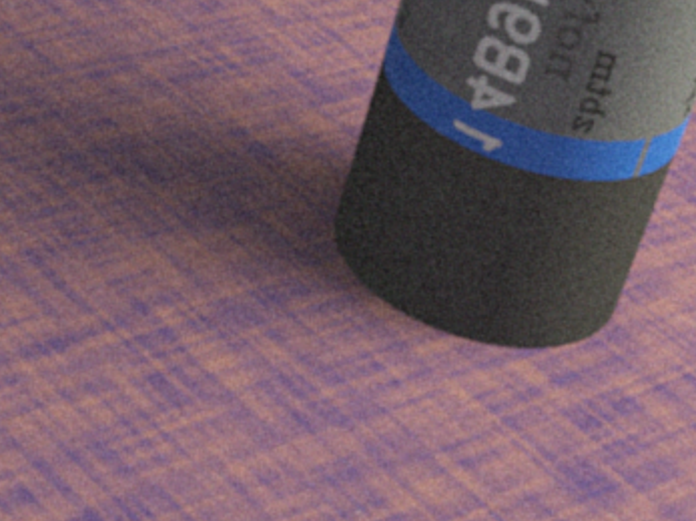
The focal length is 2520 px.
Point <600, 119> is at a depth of 466 millimeters.
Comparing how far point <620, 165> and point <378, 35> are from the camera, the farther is point <378, 35>.
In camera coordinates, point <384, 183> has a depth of 490 millimeters.
